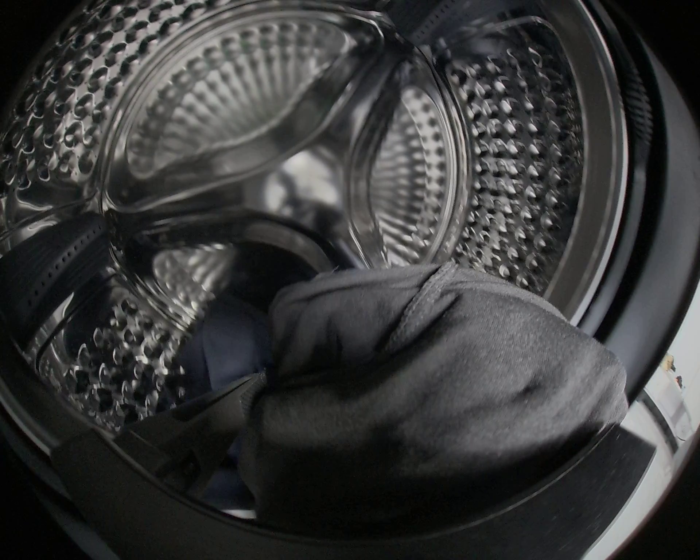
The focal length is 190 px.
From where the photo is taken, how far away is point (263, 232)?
192 millimetres

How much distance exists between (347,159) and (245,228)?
0.130 meters

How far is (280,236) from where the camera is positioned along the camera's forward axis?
199 mm

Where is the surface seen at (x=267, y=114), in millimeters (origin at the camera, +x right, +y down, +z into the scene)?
(-78, -157, 136)

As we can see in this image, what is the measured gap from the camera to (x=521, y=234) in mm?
196

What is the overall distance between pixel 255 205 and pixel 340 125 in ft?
0.393

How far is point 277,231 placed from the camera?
196mm

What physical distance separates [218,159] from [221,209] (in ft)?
0.168

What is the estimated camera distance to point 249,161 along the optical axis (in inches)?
5.94

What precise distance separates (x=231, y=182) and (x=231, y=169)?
13 millimetres

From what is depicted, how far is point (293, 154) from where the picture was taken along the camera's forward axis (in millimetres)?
159

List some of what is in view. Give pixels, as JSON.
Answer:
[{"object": "dark grey garment", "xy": [437, 378]}]

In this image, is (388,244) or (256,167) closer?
(256,167)

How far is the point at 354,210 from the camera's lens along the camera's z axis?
0.209 metres

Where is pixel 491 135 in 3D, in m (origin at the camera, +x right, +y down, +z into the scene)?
(0.193, -0.197, 0.181)

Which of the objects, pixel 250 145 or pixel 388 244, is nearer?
pixel 250 145

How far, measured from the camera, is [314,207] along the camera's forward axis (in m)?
0.195

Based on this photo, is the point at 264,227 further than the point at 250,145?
Yes
